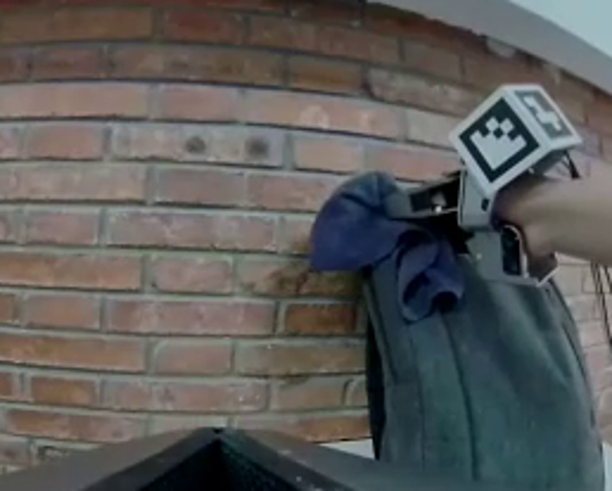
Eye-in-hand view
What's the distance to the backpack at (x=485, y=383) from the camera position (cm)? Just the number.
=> 32.3
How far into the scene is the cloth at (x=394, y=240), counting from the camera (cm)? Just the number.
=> 40.0
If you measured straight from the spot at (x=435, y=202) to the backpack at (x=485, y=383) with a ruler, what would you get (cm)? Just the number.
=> 17.5
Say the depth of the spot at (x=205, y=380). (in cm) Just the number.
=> 46.1
